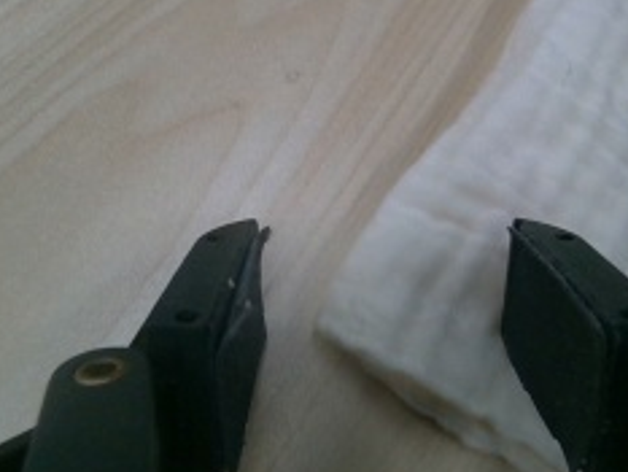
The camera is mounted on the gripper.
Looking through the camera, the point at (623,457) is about seventy-two millimetres away.
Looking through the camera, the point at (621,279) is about seventy-six millimetres away.
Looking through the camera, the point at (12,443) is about sixty-four millimetres away.
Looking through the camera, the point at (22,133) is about one hundred nineteen millimetres away.
